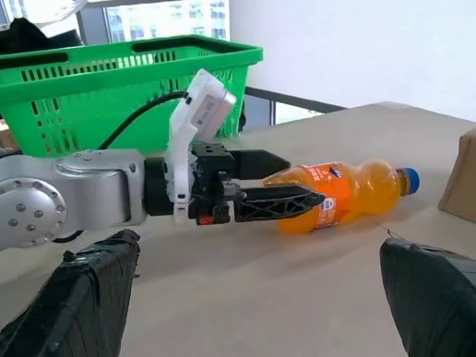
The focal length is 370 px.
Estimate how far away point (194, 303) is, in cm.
27.9
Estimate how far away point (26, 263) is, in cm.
32.9
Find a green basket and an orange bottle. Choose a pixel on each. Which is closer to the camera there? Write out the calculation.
Green basket: pixel (61, 99), depth: about 46.9 cm
Orange bottle: pixel (368, 189), depth: about 34.4 cm
Compare the depths: 34.4 < 46.9
Closer to the camera: orange bottle
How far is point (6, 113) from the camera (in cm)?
44.7
